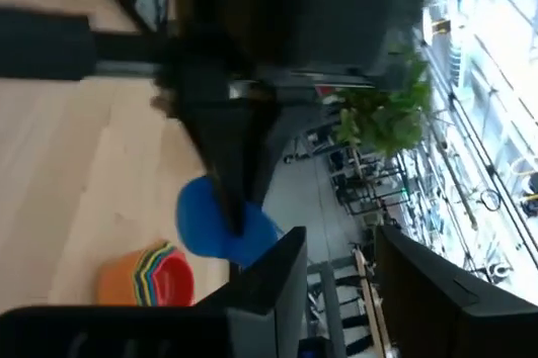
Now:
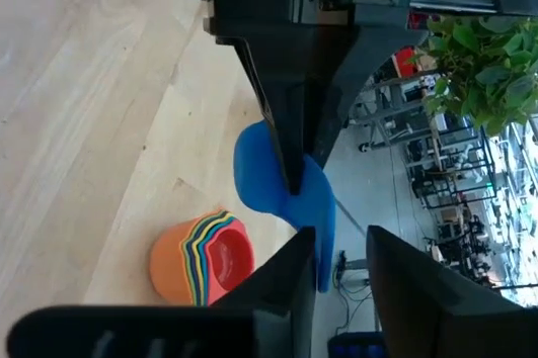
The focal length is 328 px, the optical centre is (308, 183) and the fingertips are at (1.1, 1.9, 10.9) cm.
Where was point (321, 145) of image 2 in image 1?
[258, 189]
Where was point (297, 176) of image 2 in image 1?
[240, 221]
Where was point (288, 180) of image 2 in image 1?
[232, 225]
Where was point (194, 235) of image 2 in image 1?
[140, 265]
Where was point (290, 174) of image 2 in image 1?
[233, 220]
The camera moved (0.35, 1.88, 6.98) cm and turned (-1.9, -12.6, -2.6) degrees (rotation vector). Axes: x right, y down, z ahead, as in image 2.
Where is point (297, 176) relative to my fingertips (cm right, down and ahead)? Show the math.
Same point in image 1: (240, 221)
Lens distortion: small
With the camera's turn undone = (240, 221) rotated by (1.9, 12.6, 2.6) degrees = (312, 208)
Disparity in y = 208 − 176 = 32 px
Pixels from centre = 208 − 183 = 25 px
Depth = (focal length × move down − pixels from centre × move ahead) ÷ disparity = (328 × 1.88 − 25 × 6.98) ÷ 32 = (616.64 − 174.5) ÷ 32 = 442.14 ÷ 32 = 13.8 cm
Right of the camera = (x − centre x) × depth ÷ focal length = (297 − 308) × 13.8 ÷ 328 = -0.5 cm
Down from the camera = (y − centre y) × depth ÷ focal length = (176 − 183) × 13.8 ÷ 328 = -0.3 cm
From the fingertips = (right, down, depth) − fingertips = (-0.5, -0.3, 13.8) − (1.1, 1.9, 10.9) = (-1.6, -2.2, 2.9) cm
Between the fingers? no
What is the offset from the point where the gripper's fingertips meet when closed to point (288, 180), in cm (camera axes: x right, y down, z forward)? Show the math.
Same point in image 1: (232, 225)
Lens distortion: small
With the camera's turn undone = (232, 225) rotated by (1.9, 12.6, 2.6) degrees = (304, 211)
Disparity in y = 211 − 180 = 31 px
Pixels from centre = 211 − 183 = 28 px
Depth = (focal length × move down − pixels from centre × move ahead) ÷ disparity = (328 × 1.88 − 28 × 6.98) ÷ 31 = (616.64 − 195.44) ÷ 31 = 421.2 ÷ 31 = 13.6 cm
Right of the camera = (x − centre x) × depth ÷ focal length = (288 − 308) × 13.6 ÷ 328 = -0.8 cm
Down from the camera = (y − centre y) × depth ÷ focal length = (180 − 183) × 13.6 ÷ 328 = -0.1 cm
From the fingertips = (right, down, depth) − fingertips = (-0.8, -0.1, 13.6) − (1.1, 1.9, 10.9) = (-1.9, -2.0, 2.7) cm
Between the fingers? no
